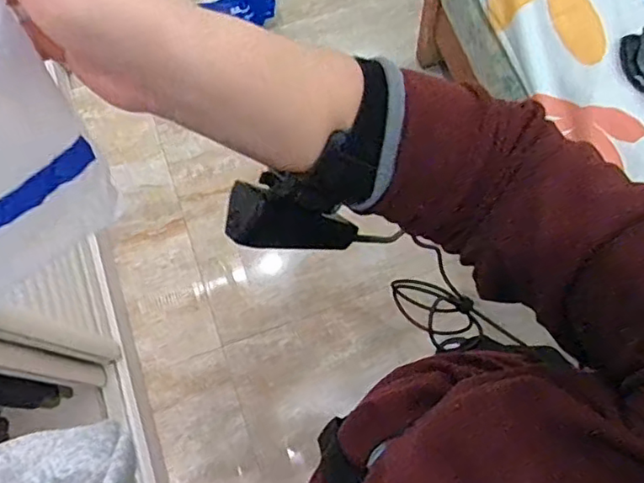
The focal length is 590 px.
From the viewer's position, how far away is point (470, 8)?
3.594ft

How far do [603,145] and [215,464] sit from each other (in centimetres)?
102.7

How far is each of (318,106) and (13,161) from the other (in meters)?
0.123

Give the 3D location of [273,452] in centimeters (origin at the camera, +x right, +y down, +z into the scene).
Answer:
(-10.8, 47.0, 132.1)

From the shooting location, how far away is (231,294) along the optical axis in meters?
1.475

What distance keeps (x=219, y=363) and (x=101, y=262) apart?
35.8 cm

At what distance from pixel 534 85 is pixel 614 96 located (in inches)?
5.21

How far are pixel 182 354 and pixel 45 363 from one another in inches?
15.09

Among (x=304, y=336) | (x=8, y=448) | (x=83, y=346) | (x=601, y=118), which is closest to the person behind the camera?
(x=8, y=448)

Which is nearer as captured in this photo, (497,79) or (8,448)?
(8,448)

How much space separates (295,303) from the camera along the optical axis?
1459 millimetres

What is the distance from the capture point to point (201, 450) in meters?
1.339

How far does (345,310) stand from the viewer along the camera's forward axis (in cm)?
145.7

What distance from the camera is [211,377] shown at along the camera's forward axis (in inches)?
55.06

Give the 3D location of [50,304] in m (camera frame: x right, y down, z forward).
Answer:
(-0.479, 0.111, 1.077)

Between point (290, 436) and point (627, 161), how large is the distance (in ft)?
2.936

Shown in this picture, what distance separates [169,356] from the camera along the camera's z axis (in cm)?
141.8

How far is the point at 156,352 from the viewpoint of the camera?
141.9cm

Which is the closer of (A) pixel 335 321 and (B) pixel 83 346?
(B) pixel 83 346

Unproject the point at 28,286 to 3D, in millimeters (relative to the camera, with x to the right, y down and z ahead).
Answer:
(-485, 75, 1007)

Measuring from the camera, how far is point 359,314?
144.3 cm

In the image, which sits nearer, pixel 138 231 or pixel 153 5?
pixel 153 5

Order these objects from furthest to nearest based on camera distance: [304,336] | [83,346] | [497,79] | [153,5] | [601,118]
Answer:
[304,336] > [83,346] > [497,79] > [601,118] > [153,5]
